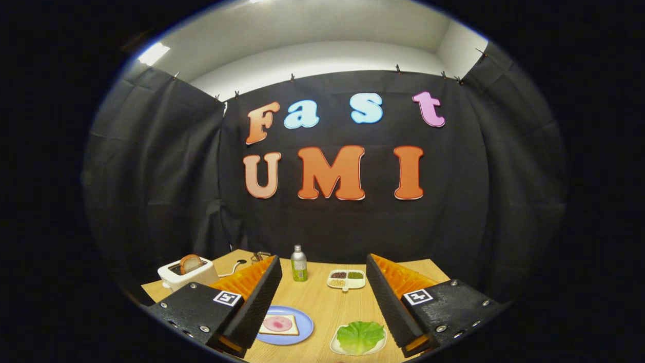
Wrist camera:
**The counter at <326, 305> or the white divided dish at <346, 280>, farther from camera?**
The white divided dish

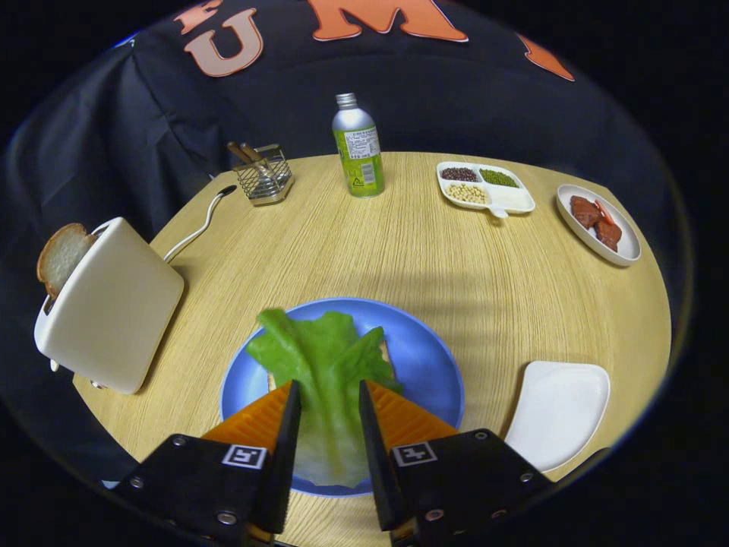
**The leafy greens at <322, 364> or the metal bottle at <358, 147>, farther from camera?**
The metal bottle

